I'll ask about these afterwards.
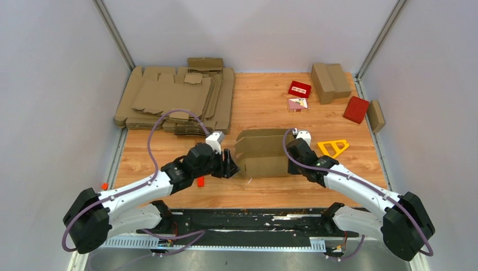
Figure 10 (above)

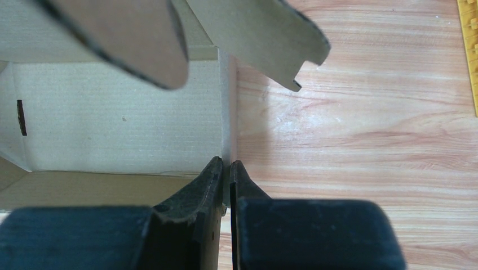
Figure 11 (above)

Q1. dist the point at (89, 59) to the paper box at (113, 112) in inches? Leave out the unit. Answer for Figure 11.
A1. 1.7

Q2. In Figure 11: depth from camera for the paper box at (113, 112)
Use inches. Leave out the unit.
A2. 7.5

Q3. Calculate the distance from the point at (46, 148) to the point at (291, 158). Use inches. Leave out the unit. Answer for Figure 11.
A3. 8.0

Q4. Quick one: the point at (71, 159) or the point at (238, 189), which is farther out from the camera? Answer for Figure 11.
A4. point at (71, 159)

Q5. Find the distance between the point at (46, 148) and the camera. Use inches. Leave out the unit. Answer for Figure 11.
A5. 7.9

